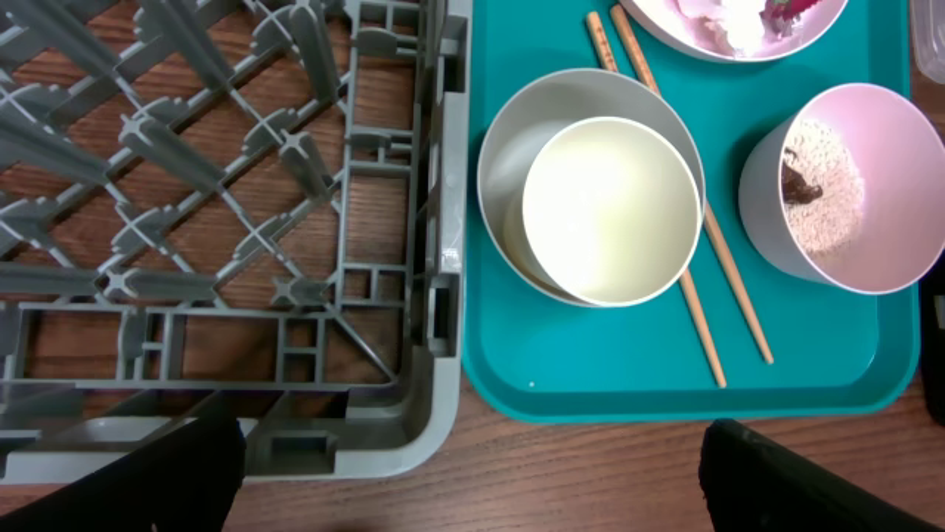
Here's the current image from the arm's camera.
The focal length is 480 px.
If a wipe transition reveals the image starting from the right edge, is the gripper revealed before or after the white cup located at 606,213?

After.

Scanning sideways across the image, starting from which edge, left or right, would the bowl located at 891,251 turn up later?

Left.

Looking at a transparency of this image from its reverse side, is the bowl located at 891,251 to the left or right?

Left.

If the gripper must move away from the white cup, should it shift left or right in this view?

Left.

